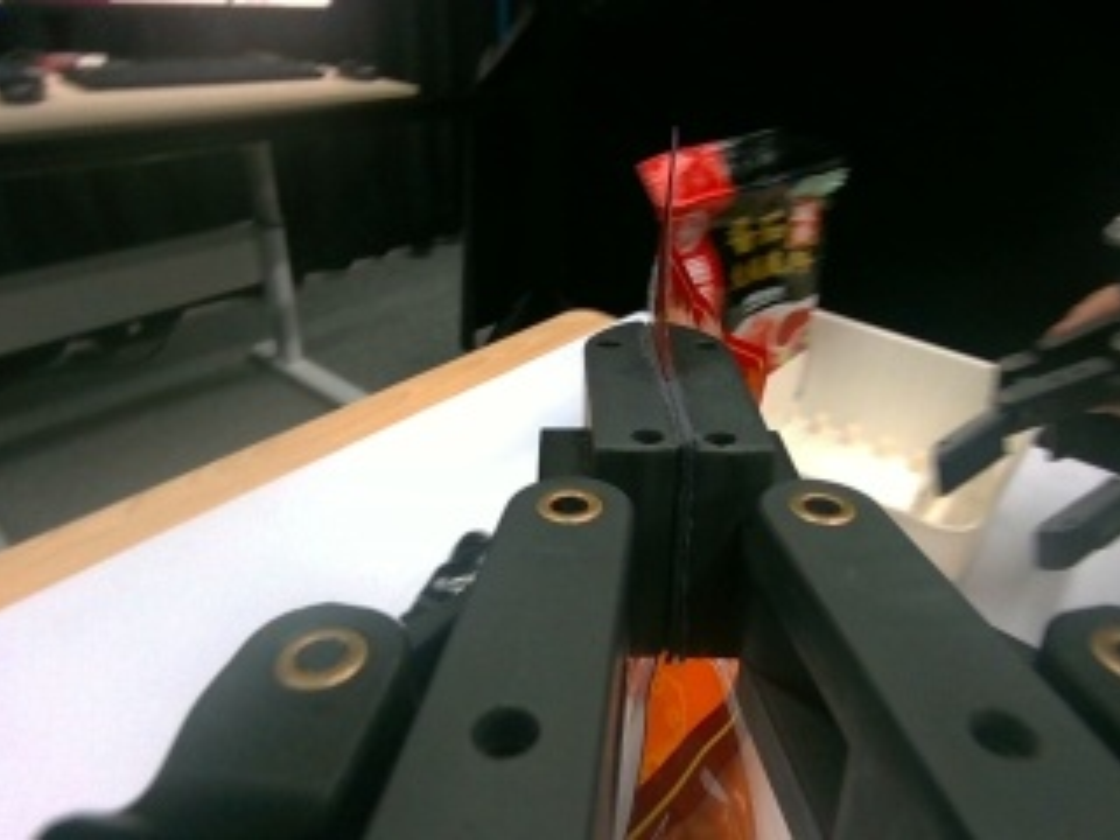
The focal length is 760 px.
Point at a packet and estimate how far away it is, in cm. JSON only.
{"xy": [757, 183], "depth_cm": 45.6}
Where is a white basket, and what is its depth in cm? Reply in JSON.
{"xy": [873, 393], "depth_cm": 54.0}
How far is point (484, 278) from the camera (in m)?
1.673
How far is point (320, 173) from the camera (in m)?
2.349
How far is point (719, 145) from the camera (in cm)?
45.5
